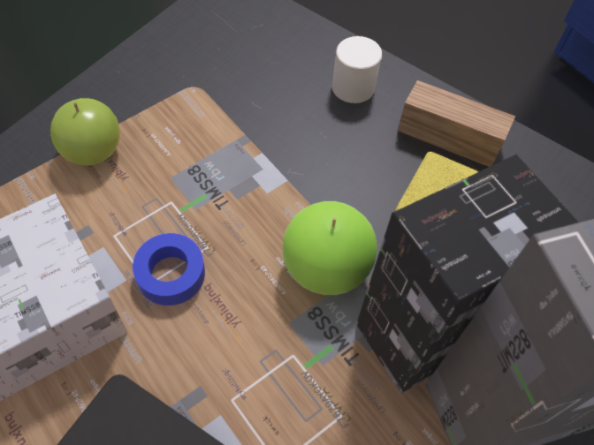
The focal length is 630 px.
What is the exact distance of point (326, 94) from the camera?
631 mm

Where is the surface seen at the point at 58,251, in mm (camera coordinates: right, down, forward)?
(-173, 21, 452)

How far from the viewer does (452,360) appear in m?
0.420

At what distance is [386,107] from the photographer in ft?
2.052

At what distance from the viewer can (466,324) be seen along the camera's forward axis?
392 millimetres

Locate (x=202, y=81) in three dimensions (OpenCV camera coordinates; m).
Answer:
(-0.095, -0.142, 0.634)

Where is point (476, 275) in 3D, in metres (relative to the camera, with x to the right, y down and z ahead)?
(0.096, 0.028, 0.343)

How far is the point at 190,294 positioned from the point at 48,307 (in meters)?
0.115

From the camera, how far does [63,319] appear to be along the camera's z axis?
16.74 inches

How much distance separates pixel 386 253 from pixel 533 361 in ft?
0.356

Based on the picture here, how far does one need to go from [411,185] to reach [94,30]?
1.457 meters

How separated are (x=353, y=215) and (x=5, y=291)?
0.257m

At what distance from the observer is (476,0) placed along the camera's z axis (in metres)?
1.848

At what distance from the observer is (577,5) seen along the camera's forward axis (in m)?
1.525

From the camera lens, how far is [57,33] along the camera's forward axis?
1.721m

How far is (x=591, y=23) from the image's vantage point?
151.7 cm

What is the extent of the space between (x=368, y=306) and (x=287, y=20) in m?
0.362
